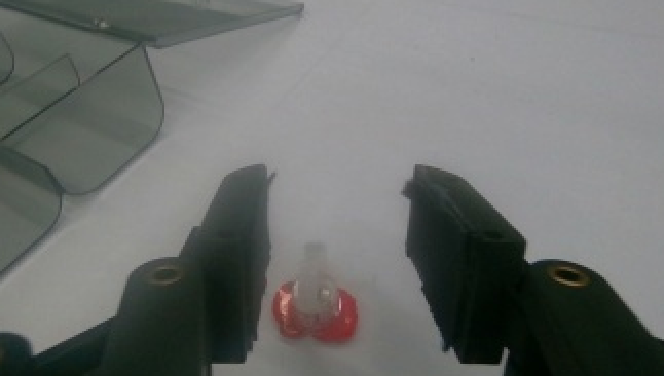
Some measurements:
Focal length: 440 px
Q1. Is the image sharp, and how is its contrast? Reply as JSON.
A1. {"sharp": false, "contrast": "low"}

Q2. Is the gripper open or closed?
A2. The gripper is open, with a gap between its two jaws.

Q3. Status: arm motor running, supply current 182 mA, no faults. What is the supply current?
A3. 182 mA

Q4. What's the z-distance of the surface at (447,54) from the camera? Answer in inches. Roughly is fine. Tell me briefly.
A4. Measured from the camera, the surface at (447,54) is 10 in away.

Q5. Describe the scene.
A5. Two black gripper jaws reach over a plain whitish surface, with a small red and clear object lying between them. At the upper left is a clear, grey-tinted plastic structure with curved panels.

